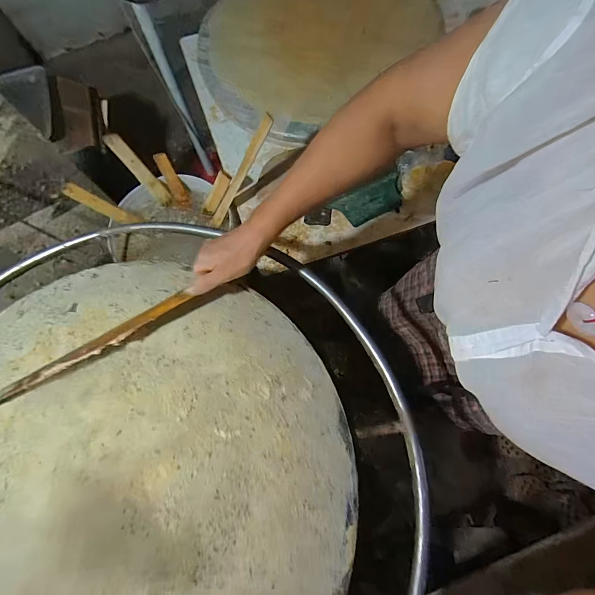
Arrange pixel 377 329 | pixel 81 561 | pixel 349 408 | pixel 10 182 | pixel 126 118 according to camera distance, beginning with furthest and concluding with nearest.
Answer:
pixel 126 118, pixel 377 329, pixel 349 408, pixel 10 182, pixel 81 561

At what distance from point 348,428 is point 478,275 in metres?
0.277

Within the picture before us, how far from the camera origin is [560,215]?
0.219 metres

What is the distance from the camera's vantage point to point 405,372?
136.2cm

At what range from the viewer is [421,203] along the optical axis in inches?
29.99

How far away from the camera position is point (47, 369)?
0.468 m

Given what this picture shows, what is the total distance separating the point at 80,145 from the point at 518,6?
1305 mm

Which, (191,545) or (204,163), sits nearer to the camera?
(191,545)

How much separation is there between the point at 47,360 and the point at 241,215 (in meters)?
0.486

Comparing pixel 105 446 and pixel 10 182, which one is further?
pixel 10 182

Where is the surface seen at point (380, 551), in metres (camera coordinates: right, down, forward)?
(0.255, 0.782, 1.037)

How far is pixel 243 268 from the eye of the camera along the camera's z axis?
448 millimetres

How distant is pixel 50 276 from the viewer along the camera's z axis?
2.775 ft

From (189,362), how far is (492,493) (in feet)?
4.006

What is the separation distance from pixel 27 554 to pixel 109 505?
0.112 meters

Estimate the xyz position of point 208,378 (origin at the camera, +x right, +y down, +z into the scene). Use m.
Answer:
(-0.127, 0.117, 0.482)

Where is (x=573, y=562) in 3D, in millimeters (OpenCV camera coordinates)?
(462, 443, 562)

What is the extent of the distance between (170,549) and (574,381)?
0.472 metres

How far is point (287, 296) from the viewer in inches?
46.56

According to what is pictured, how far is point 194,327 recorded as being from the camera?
0.510m

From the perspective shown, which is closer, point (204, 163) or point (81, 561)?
point (81, 561)

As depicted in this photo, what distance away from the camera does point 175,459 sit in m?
0.450

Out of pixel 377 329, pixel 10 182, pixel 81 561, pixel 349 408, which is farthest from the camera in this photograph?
pixel 377 329
